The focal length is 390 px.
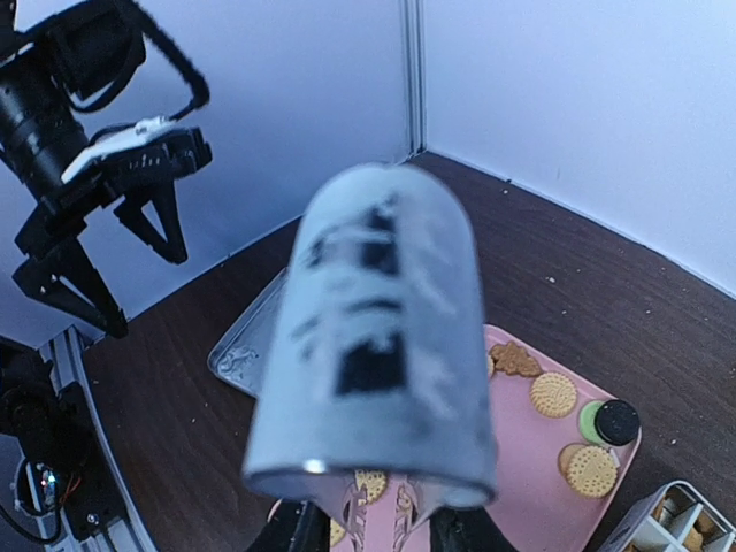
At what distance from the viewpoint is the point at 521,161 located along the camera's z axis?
2.081ft

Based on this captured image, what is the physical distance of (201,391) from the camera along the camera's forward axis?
0.38 meters

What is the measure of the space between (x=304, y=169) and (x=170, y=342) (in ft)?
1.17

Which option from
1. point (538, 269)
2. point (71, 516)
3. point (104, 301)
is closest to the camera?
point (104, 301)

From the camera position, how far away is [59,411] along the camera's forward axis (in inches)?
11.45

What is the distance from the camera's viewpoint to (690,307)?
40.6 cm

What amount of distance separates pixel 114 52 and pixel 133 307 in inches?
16.07

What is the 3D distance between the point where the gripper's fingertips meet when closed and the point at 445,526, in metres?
0.03

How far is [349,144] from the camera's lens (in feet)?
2.22

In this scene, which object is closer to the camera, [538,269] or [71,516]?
[71,516]

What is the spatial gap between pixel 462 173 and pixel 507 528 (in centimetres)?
57.4

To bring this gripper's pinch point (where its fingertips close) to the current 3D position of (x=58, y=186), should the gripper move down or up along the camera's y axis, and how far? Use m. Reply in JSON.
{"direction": "up", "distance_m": 0.107}

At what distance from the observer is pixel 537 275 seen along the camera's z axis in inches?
18.65

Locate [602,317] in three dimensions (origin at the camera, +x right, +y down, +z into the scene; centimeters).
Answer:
(27.4, 5.4, 41.2)

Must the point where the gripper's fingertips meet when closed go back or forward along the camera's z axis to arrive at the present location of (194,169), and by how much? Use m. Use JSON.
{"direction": "forward", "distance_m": 0.101}

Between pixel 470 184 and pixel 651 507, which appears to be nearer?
pixel 651 507

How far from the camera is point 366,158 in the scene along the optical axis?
2.374ft

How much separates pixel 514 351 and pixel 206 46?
0.53m

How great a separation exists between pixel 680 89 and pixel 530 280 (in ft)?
1.12

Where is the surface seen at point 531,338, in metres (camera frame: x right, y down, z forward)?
(0.174, 0.072, 0.403)

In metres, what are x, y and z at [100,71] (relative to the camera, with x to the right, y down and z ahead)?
(-0.186, -0.137, 0.196)

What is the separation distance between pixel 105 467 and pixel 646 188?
0.78 m

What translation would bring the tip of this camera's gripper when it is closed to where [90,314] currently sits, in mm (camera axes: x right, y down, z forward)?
(-186, -28, 115)

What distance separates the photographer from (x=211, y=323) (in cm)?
45.0

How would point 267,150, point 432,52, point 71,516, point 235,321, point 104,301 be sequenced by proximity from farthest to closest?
1. point 432,52
2. point 267,150
3. point 235,321
4. point 71,516
5. point 104,301

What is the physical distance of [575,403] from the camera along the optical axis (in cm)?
33.3

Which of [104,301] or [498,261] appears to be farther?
[498,261]
